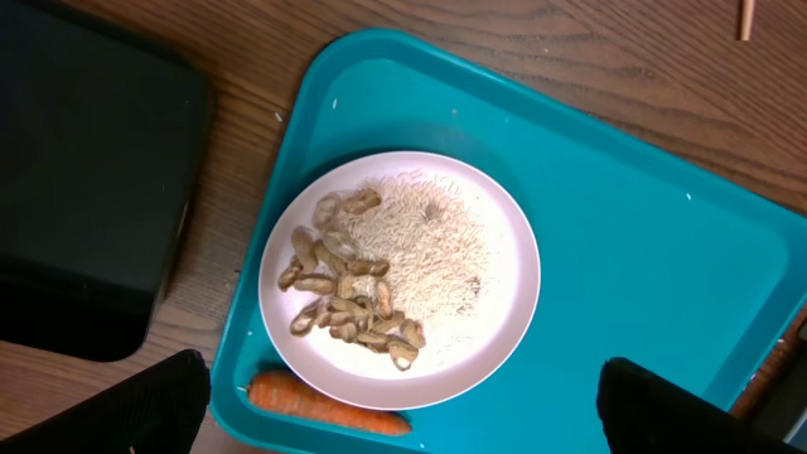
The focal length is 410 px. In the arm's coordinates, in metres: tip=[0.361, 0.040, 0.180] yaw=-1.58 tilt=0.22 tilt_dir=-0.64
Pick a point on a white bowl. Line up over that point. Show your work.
White bowl: at (366, 384)
Where the gripper would land: (367, 204)
Error right in the image: about -0.003 m
Error up in the image: about -0.134 m
Image right, in the arm's axes = (cos(yaw), sin(yaw)) = (cos(-1.58), sin(-1.58)) = (-0.009, -1.000)
Image up, in the arm's axes = (-sin(yaw), cos(yaw)) = (1.000, -0.009)
Move = error right * image right + error up * image up = -0.003 * (-0.009, -1.000) + (-0.134) * (1.000, -0.009) = (-0.134, 0.004) m
New position = tip + move = (0.361, 0.040) + (-0.134, 0.004) = (0.227, 0.044) m
Length of the move = sqrt((-0.134)^2 + 0.004^2) = 0.134 m
Lined up already (within 0.02 m)? 0.134 >= 0.02, so no
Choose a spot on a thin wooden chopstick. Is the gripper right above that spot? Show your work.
Thin wooden chopstick: at (747, 19)
Where the gripper would land: (367, 204)
Error right in the image: about 0.250 m
Error up in the image: about 0.119 m
Image right, in the arm's axes = (cos(yaw), sin(yaw)) = (cos(-1.58), sin(-1.58)) = (-0.009, -1.000)
Image up, in the arm's axes = (-sin(yaw), cos(yaw)) = (1.000, -0.009)
Move = error right * image right + error up * image up = 0.250 * (-0.009, -1.000) + 0.119 * (1.000, -0.009) = (0.117, -0.251) m
New position = tip + move = (0.361, 0.040) + (0.117, -0.251) = (0.478, -0.211) m
Length of the move = sqrt(0.117^2 + (-0.251)^2) = 0.277 m
Lined up (within 0.02 m)? 0.277 >= 0.02, so no
